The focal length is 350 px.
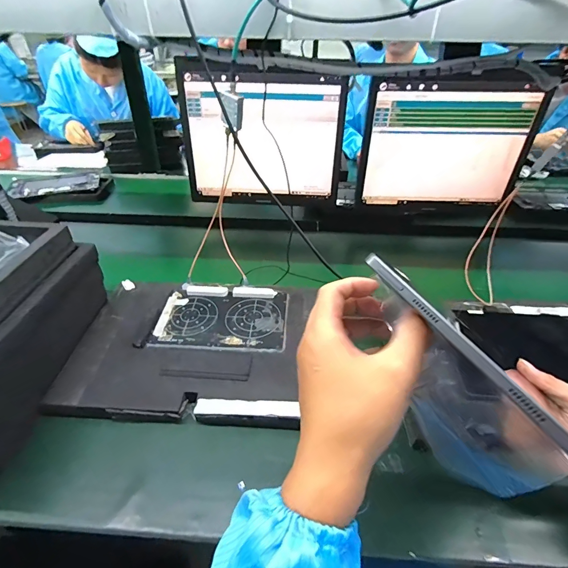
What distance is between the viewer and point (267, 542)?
0.624 ft

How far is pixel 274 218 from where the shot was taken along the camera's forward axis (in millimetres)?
915

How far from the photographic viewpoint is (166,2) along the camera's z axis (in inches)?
16.67

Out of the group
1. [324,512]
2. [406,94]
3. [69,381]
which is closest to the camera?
[324,512]

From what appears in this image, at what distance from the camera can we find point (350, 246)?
0.883 metres

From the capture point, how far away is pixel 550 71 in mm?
537

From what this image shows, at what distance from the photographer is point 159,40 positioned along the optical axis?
447 mm

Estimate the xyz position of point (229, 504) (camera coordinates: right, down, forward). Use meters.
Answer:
(-0.061, 0.244, 0.392)

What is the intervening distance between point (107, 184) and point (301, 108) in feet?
2.180

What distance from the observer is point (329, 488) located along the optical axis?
20.4 centimetres

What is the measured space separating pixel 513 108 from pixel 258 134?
0.542m

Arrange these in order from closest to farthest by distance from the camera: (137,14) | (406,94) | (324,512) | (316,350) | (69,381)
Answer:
(324,512), (316,350), (137,14), (69,381), (406,94)

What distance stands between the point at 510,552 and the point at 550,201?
97.9cm

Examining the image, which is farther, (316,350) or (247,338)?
(247,338)

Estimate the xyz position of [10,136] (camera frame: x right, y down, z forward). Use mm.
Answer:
(-1286, -693, 1667)

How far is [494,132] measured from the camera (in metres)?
0.760

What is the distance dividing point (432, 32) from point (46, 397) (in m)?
0.669

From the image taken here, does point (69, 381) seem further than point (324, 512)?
Yes

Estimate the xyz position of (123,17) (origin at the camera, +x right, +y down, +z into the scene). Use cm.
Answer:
(-19.4, -32.3, 43.0)

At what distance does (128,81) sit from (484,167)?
1015 mm

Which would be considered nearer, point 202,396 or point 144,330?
point 202,396

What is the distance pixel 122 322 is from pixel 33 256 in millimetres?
159

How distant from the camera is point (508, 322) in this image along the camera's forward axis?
566mm
